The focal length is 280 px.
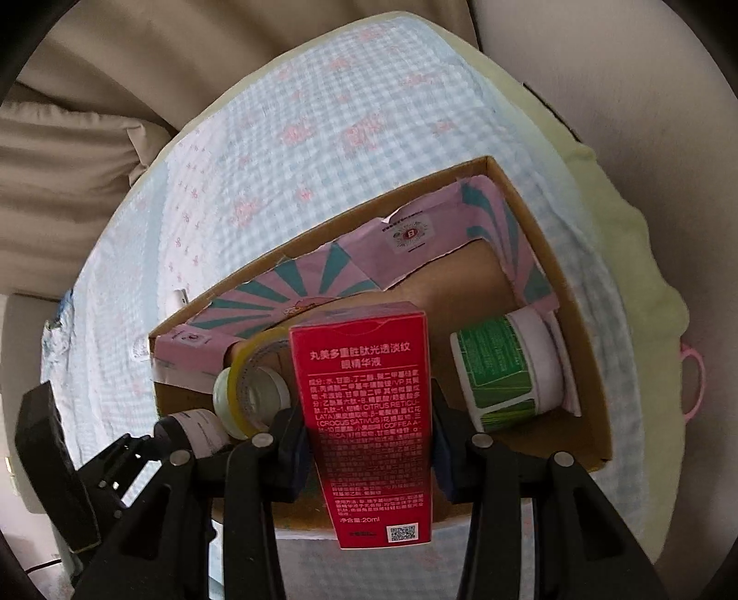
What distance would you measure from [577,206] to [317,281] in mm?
215

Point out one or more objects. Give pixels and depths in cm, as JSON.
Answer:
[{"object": "yellow tape roll", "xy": [237, 393], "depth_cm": 16.7}, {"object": "green-labelled white jar", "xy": [507, 364], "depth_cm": 12.7}, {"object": "upright red carton", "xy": [364, 393], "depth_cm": 8.5}, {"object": "cardboard box", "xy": [581, 369], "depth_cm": 9.5}]

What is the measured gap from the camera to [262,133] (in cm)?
31.5

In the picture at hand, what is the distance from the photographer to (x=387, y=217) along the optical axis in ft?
0.466

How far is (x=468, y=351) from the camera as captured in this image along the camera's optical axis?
139 millimetres

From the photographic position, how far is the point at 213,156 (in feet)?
1.156

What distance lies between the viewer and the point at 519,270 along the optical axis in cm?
14.4

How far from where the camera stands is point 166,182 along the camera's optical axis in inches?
16.04

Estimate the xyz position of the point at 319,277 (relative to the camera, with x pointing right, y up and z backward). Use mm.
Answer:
(-33, 24, -184)

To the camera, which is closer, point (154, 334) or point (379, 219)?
point (379, 219)

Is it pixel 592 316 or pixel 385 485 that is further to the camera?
pixel 592 316

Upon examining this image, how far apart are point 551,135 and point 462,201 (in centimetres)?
18.4

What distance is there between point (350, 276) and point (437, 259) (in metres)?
0.068

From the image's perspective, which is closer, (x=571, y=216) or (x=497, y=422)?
(x=497, y=422)

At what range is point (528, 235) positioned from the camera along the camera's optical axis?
10.8cm

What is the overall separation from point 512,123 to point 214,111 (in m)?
0.535

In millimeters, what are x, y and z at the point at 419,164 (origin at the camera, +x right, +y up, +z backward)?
(45, 134, -227)

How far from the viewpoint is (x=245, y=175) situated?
0.310m
